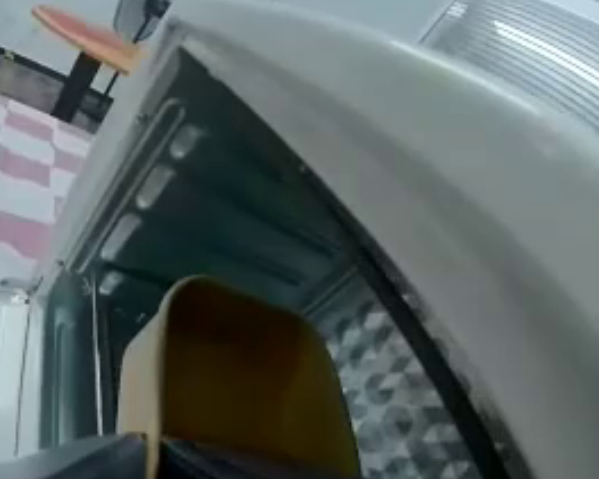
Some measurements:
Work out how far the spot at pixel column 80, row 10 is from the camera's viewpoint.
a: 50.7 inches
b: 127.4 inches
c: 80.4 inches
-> c
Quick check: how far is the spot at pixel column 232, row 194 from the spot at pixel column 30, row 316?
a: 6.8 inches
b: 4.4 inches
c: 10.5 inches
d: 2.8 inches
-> a
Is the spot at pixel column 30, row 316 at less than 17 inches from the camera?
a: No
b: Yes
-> b
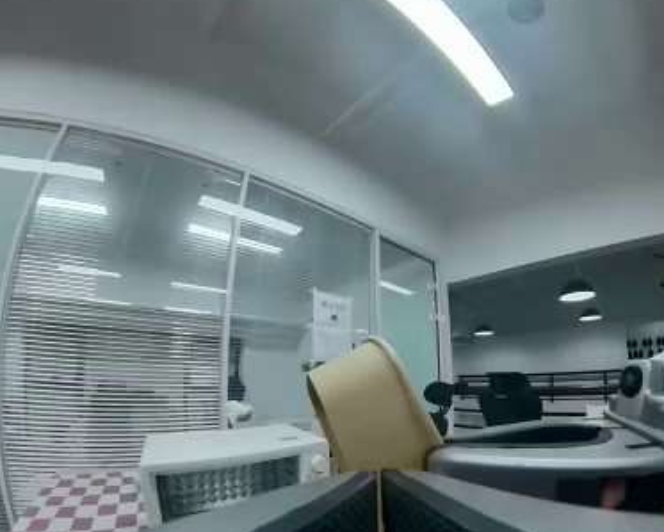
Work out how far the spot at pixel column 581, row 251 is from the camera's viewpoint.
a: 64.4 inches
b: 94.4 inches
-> a
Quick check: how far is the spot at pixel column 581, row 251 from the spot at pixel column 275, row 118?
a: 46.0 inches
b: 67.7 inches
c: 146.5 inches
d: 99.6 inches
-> d
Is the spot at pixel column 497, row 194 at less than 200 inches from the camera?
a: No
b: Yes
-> b
